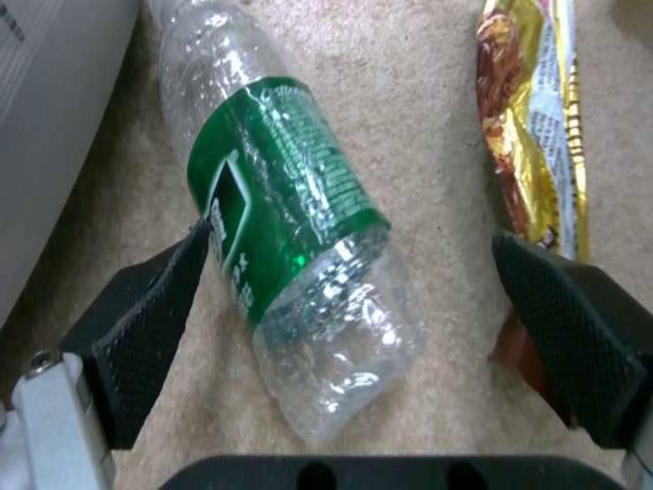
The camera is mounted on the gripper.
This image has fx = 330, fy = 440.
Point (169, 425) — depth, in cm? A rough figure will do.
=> 16 centimeters.
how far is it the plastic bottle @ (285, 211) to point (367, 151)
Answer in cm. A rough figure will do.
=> 10 centimeters.
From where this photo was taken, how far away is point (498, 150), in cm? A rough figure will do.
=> 17 centimeters.
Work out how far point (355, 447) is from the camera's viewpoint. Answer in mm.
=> 155 millimeters.
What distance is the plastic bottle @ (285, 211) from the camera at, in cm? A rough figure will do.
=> 12 centimeters.
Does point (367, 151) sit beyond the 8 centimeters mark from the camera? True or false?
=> True.
